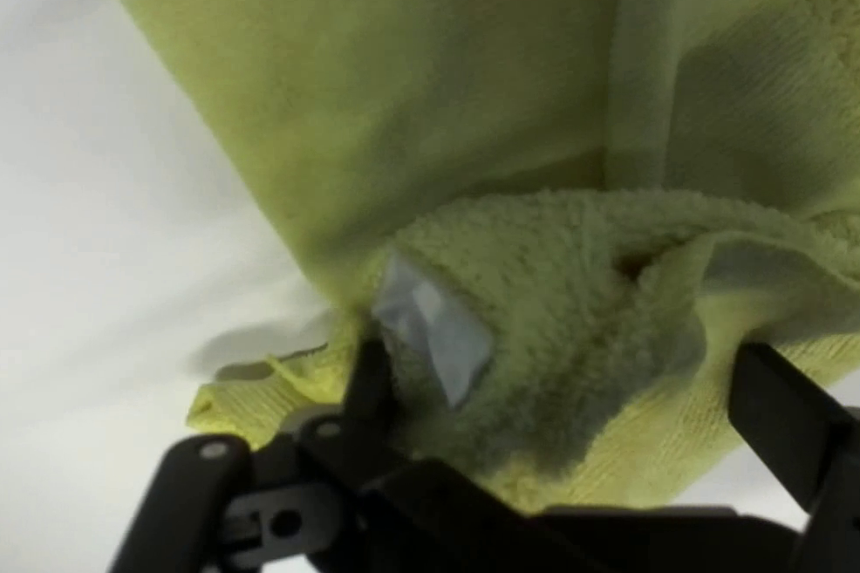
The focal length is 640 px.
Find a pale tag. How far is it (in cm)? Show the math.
Position in the image: (444, 335)
Endpoints: (388, 269), (476, 377)
Size in the image = √((476 − 388)² + (377 − 269)²) = 139 px
True size ≈ 3.1 cm
Depth = focal length × true size ÷ size in the image = 640 × 3.1 ÷ 139 = 14.3 cm
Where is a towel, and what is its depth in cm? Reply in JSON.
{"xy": [440, 91], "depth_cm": 13.9}
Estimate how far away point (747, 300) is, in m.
0.141
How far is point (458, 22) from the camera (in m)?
0.132
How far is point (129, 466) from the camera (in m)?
0.216
